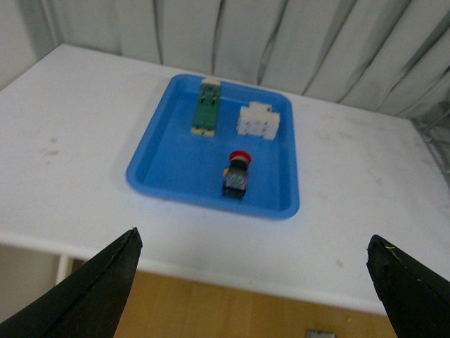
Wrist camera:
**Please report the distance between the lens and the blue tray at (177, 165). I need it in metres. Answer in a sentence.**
I'd say 0.464m.

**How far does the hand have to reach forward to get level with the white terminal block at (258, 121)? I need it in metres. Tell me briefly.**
Approx. 0.416m.

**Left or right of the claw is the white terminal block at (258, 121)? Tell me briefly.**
Right, as far as I can tell.

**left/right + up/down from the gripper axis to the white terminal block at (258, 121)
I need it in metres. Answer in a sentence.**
It's 0.053m right and 0.106m down in the gripper's frame.

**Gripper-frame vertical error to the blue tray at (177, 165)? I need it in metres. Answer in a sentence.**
The gripper's vertical error to the blue tray at (177, 165), expressed in its own frame, is 0.151m down.

